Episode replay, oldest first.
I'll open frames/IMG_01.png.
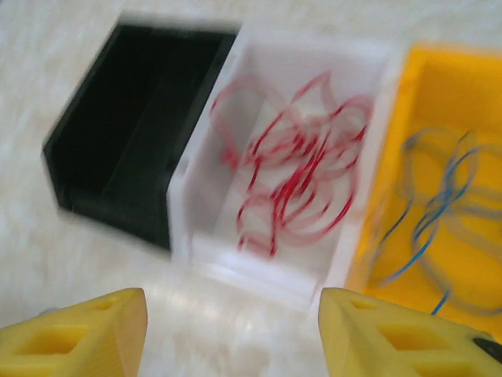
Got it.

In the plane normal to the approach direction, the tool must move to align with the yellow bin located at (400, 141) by 98 mm right and 8 mm up.
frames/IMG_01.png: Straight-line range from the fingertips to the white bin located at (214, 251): 140 mm.
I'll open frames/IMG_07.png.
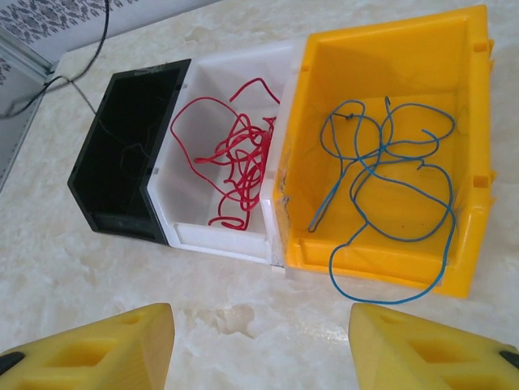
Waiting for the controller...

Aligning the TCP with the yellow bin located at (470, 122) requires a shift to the right.
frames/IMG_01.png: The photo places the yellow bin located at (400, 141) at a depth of 192 mm.
